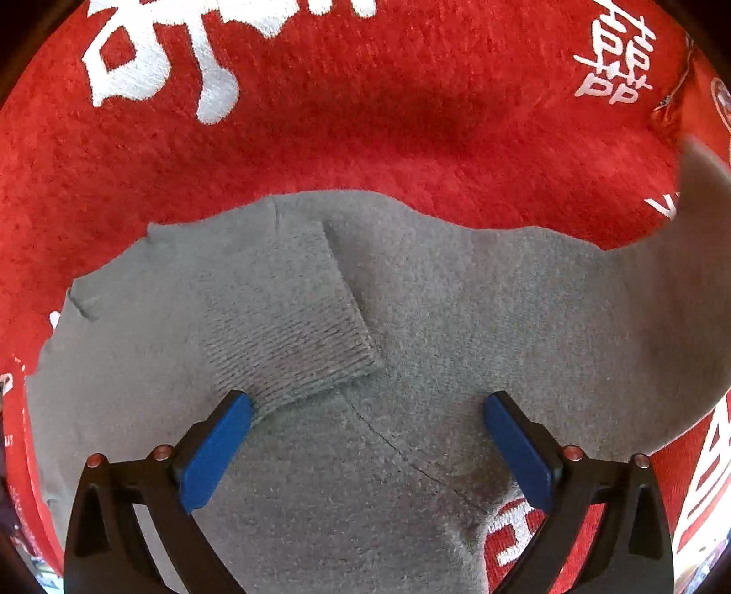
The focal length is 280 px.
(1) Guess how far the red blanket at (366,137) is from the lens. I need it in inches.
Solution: 6.0 in, roughly.
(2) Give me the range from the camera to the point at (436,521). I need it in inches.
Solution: Around 3.5 in.
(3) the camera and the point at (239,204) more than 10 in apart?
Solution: no
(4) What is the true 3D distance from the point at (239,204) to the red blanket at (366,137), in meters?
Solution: My estimate is 0.094 m.
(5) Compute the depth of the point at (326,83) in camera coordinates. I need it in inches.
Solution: I'd say 4.4 in.
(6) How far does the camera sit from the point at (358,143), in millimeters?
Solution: Looks like 155 mm.
